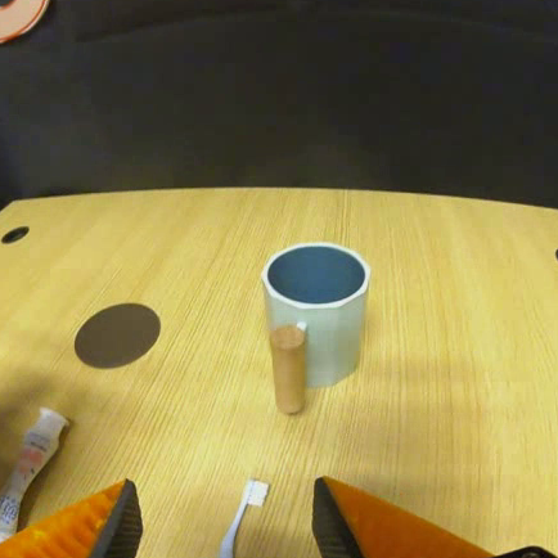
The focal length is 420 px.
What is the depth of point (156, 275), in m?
0.474
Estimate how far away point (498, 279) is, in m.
0.365
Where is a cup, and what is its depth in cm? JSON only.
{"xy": [314, 275], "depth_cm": 32.4}
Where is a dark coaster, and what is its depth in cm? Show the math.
Position in the image: (120, 329)
Opposite edges: (77, 355), (156, 316)
Apparent size = √((156 - 77)² + (355 - 316)²) = 88 px
Real size ≈ 9.0 cm
Distance from the camera = focal length × real size / apparent size = 420 × 9.0 / 88 = 43.0 cm
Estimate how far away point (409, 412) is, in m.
0.277
